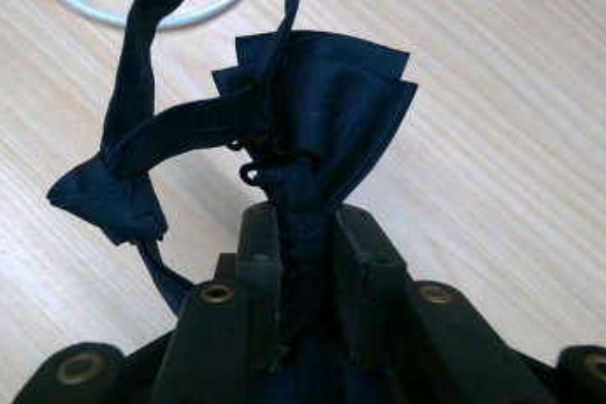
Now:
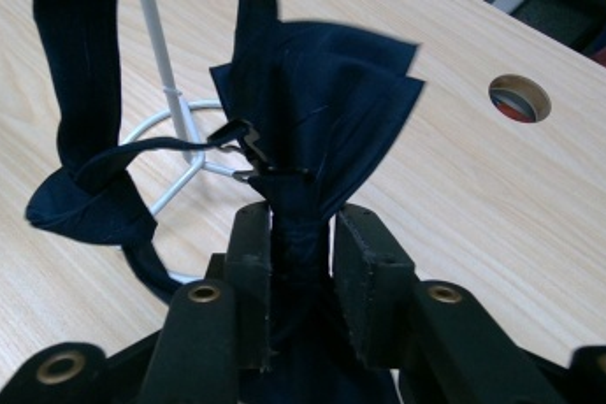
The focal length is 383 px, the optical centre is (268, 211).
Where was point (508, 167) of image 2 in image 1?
out of view
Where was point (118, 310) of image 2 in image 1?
[46, 51]
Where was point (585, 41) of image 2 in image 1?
out of view
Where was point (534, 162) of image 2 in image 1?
out of view
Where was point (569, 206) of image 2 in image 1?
out of view
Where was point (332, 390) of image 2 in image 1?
moved
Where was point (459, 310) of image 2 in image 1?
on the gripper
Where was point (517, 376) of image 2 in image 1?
on the gripper
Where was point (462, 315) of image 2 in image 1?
on the gripper
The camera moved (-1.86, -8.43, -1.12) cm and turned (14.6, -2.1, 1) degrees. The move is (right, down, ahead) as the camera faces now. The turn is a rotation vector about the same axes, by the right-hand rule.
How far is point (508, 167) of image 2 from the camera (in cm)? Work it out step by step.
In image 1: out of view, so can't triangulate
Estimated depth ≈ 27.3 cm
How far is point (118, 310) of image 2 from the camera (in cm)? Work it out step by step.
In image 1: (46, 51)
Lens distortion: small
Corrected for the turn = (46, 51) rotated by (-14.6, 2.1, -1) degrees = (77, 162)
Parallax in y = 162 - 310 = -148 px
Pixels from centre = 162 - 211 = -49 px
Depth = (focal length * move down - pixels from centre * move ahead) / parallax = (383 * (-8.43) - (-49) * (-1.12)) / (-148) = (-3228.69 - 54.88) / (-148) = -3283.57 / (-148) = 22.2 cm
